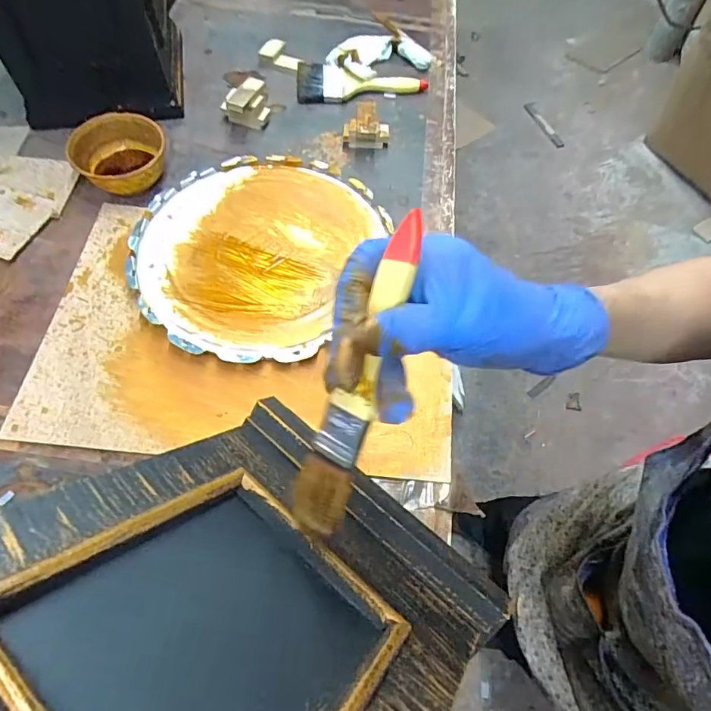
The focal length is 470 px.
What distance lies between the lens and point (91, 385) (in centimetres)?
49.6

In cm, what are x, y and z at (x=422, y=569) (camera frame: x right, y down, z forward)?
(4.0, 12.6, 27.4)

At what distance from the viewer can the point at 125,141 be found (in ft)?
2.08

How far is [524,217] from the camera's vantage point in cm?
156.9

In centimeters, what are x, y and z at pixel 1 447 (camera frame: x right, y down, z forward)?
(-34.4, 8.9, 46.5)

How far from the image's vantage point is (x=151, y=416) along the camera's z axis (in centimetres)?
48.3

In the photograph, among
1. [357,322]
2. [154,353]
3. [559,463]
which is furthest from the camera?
[559,463]

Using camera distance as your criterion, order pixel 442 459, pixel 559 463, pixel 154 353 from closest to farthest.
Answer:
pixel 442 459
pixel 154 353
pixel 559 463

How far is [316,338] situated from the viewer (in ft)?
1.70

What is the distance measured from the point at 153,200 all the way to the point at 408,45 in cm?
49.8

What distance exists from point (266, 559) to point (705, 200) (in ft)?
5.62

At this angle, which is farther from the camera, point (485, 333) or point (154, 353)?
point (154, 353)

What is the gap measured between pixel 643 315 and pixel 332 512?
21.3 cm

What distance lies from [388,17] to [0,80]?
0.61m

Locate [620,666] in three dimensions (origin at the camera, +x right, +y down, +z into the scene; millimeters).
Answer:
(254, 298, 441)

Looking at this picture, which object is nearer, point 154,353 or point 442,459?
point 442,459

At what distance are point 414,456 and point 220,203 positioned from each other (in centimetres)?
39.5

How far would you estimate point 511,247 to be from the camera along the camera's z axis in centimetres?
151.6

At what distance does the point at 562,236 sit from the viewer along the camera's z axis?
4.936ft

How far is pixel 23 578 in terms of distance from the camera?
0.16 m

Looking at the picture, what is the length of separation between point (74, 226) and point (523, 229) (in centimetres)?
132.5

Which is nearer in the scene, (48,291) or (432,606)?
(432,606)

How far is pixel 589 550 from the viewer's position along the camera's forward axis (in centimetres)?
53.4
